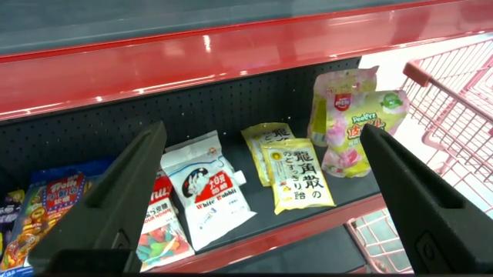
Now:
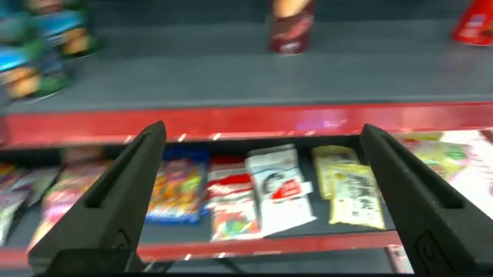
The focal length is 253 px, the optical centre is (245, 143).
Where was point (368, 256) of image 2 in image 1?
[327, 235]
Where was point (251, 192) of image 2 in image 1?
[168, 200]
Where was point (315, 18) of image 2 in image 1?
out of view
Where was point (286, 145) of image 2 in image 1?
[207, 133]
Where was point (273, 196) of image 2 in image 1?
[197, 198]
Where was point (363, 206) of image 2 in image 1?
[307, 185]
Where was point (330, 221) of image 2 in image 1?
[276, 211]
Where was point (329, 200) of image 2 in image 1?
[269, 186]
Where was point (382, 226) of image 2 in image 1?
[332, 202]
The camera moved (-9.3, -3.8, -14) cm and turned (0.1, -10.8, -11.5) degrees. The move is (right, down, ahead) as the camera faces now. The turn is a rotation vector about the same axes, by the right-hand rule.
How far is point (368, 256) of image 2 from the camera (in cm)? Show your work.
Same point in image 1: (327, 235)
Lens distortion: small
With the camera's turn undone = (327, 235) rotated by (-0.1, 10.8, 11.5) degrees = (361, 263)
Shift in x = 361 − 368 = -7 px, too small to triangulate
Estimated depth ≈ 98.3 cm
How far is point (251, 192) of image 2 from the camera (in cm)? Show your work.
Same point in image 1: (168, 200)
Lens distortion: small
With the camera's turn undone = (168, 200) rotated by (-0.1, 10.8, 11.5) degrees = (208, 187)
Shift in x = 208 − 251 = -43 px
Pixels from centre = 208 − 245 = -37 px
Depth = (focal length × move right − pixels from centre × move ahead) ÷ shift = (253 × (-9.3) − (-37) × (-14)) ÷ (-43) = (-2352.9 − 518) ÷ (-43) = -2870.9 ÷ (-43) = 66.8 cm
